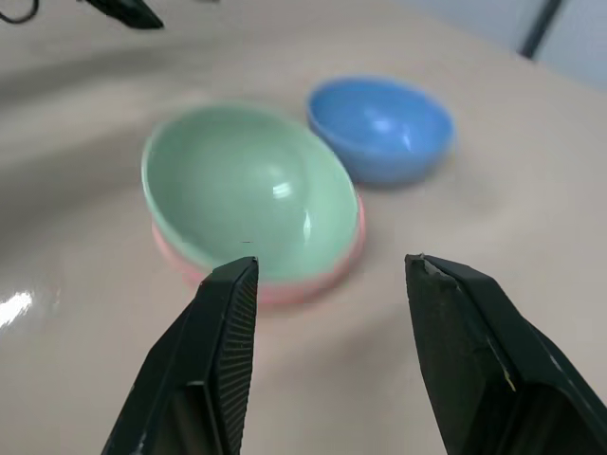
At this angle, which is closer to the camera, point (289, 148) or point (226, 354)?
point (226, 354)

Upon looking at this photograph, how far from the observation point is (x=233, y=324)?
0.227ft

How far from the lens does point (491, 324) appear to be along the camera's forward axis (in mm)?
63

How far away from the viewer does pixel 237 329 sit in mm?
71

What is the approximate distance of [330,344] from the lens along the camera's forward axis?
237mm

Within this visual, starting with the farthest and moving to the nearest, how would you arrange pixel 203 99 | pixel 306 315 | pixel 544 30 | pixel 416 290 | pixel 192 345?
pixel 544 30
pixel 203 99
pixel 306 315
pixel 416 290
pixel 192 345

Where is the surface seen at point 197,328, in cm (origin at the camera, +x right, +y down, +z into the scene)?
(-1.7, 1.8, 6.5)

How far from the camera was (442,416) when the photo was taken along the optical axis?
0.240 ft

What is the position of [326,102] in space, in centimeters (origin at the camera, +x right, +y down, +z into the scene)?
(2.8, -11.7, 35.3)

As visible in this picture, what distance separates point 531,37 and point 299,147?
2.560ft

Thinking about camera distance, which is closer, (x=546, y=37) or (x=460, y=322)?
(x=460, y=322)

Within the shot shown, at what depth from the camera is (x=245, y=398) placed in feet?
0.249

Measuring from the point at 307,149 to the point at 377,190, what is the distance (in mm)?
98

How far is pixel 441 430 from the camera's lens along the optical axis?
75mm

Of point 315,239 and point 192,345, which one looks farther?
point 315,239

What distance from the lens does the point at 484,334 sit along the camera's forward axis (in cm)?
6.2

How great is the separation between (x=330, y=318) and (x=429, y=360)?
177 mm

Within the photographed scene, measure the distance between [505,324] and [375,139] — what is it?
0.347m

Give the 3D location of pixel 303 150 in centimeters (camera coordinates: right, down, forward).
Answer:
(0.5, -5.7, 28.1)

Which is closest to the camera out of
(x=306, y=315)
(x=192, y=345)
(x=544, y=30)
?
(x=192, y=345)

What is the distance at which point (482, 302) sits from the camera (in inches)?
2.65

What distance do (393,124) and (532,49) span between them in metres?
0.621
